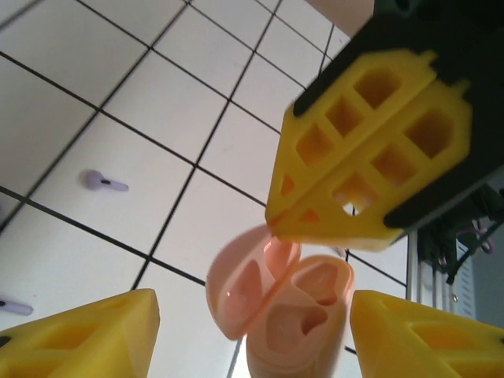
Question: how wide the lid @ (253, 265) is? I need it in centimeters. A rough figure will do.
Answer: 2 cm

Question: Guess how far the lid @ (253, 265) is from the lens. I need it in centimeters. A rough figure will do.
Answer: 9 cm

